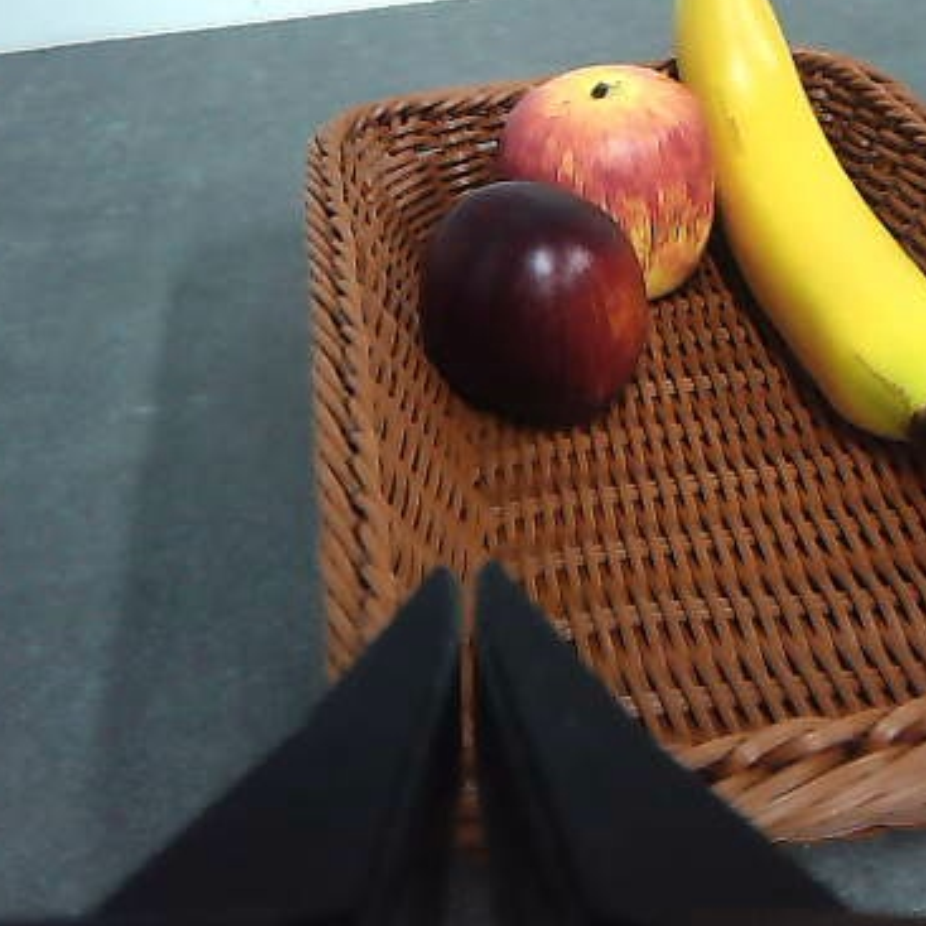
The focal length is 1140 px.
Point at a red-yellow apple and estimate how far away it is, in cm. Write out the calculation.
Position in the image: (614, 160)
Opposite edges: (541, 84), (710, 228)
Size in the image = √((710 − 541)² + (228 − 84)²) = 222 px
Actual size ≈ 6.9 cm
Distance = focal length × actual size ÷ size in the image = 1140 × 6.9 ÷ 222 = 35.4 cm
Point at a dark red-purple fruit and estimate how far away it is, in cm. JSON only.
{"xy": [536, 296], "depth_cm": 29.6}
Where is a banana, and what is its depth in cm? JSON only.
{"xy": [806, 210], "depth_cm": 33.4}
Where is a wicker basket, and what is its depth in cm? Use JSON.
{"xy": [702, 551], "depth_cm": 28.1}
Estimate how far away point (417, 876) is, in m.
0.090
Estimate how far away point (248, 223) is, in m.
0.468
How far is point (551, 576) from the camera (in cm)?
27.8
